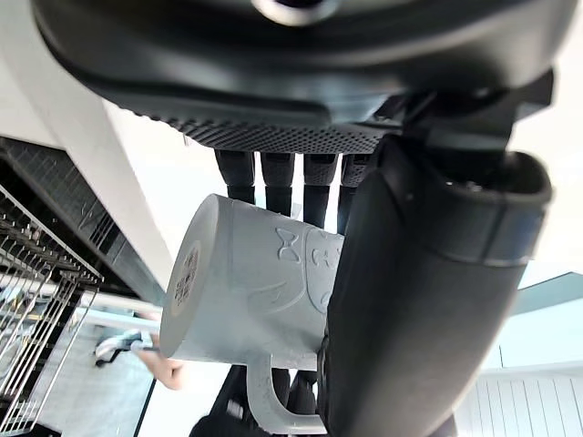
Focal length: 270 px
- Which one is closer up, the surface at (189, 345) or the surface at (357, 177)?
- The surface at (189, 345).
- Estimate the distance that separates the surface at (357, 177) and the surface at (233, 164). Report lengths in cm.
- ~5.9 cm.
- Tell me how far into the scene the surface at (287, 319) sits, measured from the camera. Report lengths in cm.
- ~10.4 cm.
- What is the distance between the surface at (120, 127) and the surface at (482, 29), measured point to point in cm?
- ~18.1 cm.
